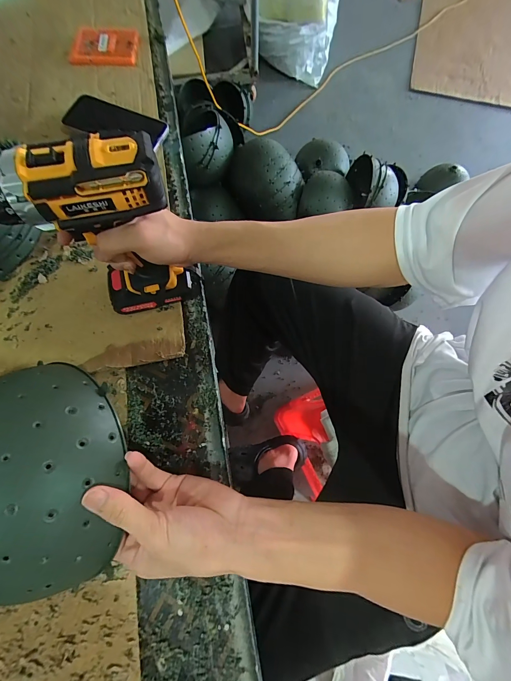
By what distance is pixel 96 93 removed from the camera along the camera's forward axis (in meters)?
0.555

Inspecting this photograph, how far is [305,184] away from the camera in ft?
3.249

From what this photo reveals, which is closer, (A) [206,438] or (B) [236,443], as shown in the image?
(A) [206,438]

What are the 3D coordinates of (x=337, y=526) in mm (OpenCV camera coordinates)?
(73, 166, 264)

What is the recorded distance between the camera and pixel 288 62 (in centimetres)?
190.2

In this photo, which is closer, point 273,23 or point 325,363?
point 325,363

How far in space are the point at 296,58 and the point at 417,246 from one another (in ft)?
7.384

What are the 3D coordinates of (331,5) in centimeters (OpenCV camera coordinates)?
(43.7, -193.7, 170.6)

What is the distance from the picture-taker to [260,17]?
5.935ft

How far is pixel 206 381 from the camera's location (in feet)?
1.258

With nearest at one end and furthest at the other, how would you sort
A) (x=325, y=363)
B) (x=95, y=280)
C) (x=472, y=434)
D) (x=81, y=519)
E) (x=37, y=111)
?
(x=81, y=519)
(x=472, y=434)
(x=95, y=280)
(x=325, y=363)
(x=37, y=111)

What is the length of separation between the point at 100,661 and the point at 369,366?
48.1cm

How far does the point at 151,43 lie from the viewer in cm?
63.3

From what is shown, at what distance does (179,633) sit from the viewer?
0.307m

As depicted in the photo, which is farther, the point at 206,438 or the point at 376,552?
the point at 206,438

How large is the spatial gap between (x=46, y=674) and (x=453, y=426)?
20.37 inches

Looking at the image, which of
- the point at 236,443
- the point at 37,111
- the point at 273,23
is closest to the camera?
the point at 37,111

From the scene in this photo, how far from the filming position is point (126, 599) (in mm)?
311

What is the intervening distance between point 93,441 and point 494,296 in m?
0.374

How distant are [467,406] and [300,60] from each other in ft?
7.596

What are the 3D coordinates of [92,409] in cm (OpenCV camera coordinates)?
(-14.0, 5.9, 25.3)

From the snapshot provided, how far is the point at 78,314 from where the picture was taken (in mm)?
411

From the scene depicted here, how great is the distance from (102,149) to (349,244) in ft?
0.776
